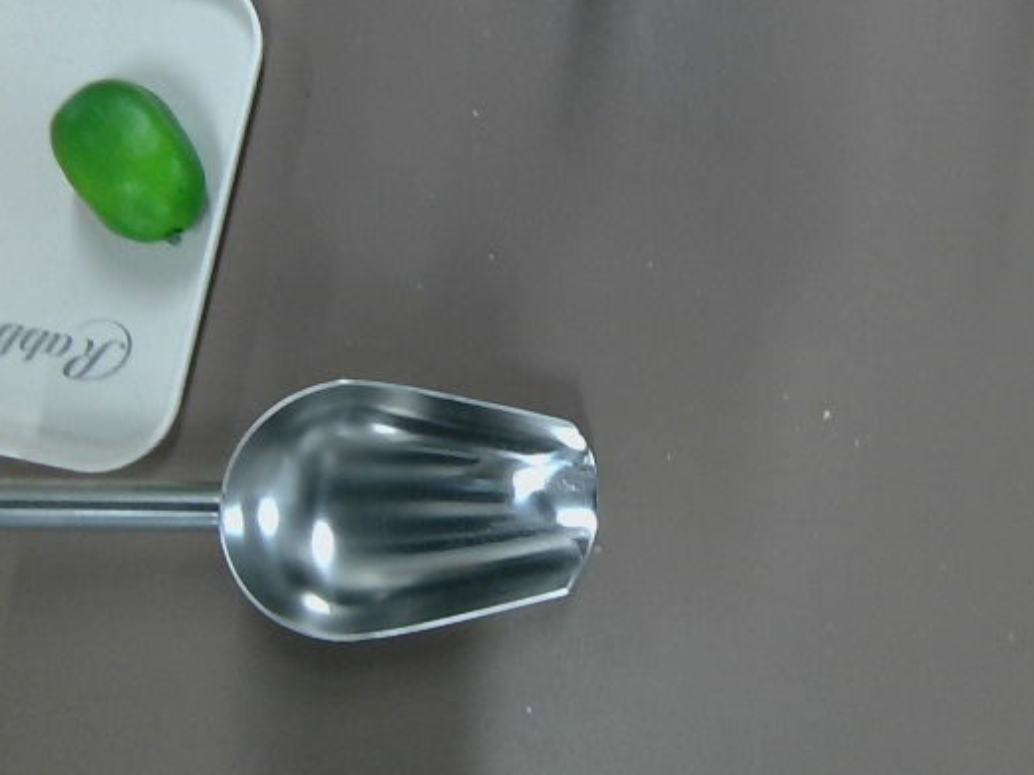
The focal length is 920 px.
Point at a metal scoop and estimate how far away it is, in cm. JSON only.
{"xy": [380, 509], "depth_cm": 37.4}
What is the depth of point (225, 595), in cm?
39.2
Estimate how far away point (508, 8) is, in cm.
41.5
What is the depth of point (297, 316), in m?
0.402
